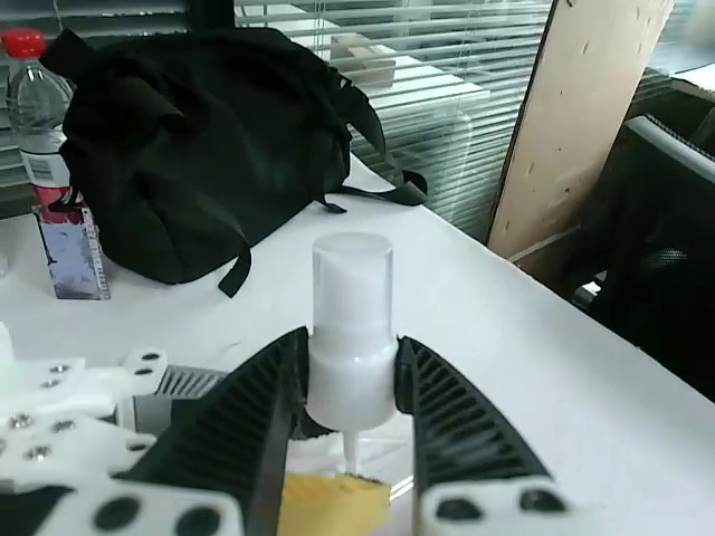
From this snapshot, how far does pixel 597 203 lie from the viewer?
1692mm

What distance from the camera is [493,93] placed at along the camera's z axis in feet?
3.566

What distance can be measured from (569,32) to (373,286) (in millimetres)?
1166

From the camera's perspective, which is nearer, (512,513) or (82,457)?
(512,513)

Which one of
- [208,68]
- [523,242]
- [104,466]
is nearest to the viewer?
[104,466]

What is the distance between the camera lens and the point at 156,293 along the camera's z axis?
52.9cm

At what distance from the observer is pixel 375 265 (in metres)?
0.122

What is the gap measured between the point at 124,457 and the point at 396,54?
0.885 metres

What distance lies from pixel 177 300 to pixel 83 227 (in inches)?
4.38

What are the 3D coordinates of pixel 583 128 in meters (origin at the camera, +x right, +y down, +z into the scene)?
(0.581, -0.375, 1.358)

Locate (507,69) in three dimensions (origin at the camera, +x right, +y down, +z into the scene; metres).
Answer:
(0.297, -0.421, 1.070)

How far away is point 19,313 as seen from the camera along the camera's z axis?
19.07 inches

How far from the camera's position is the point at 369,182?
0.764 metres

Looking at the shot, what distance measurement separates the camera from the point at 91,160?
0.453m

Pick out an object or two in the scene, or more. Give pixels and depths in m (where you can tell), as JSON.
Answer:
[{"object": "red-capped water bottle", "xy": [34, 105]}, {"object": "black bag", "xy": [201, 144], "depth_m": 0.540}, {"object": "leaning wooden board", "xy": [581, 112], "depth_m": 1.299}]

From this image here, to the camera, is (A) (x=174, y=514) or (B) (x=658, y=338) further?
(B) (x=658, y=338)

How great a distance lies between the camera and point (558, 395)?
47.0 cm

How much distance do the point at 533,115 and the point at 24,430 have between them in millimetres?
1218
